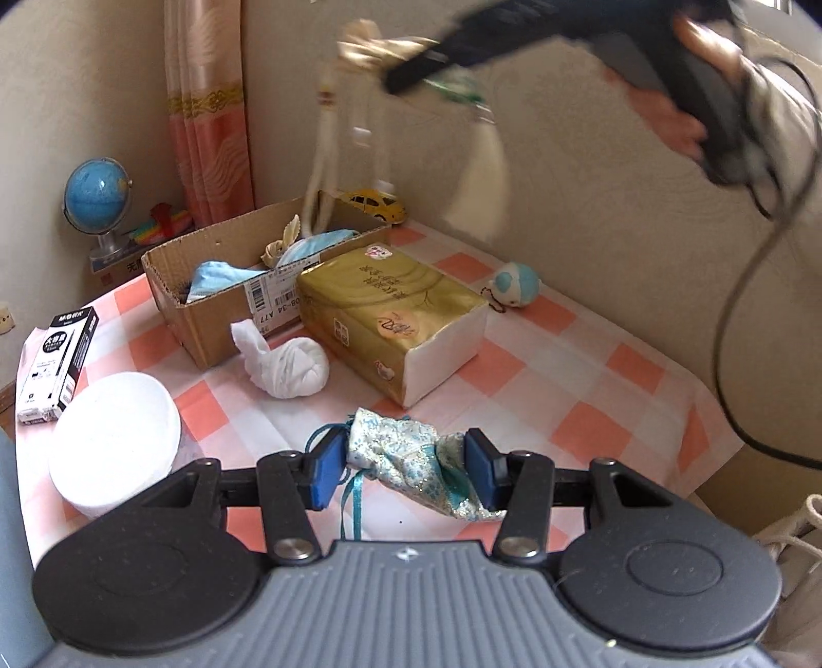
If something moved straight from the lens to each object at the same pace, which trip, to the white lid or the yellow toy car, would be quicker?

the white lid

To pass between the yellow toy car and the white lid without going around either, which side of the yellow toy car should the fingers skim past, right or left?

left

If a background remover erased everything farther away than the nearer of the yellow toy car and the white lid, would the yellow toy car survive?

no

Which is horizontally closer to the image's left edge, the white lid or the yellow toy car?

the white lid

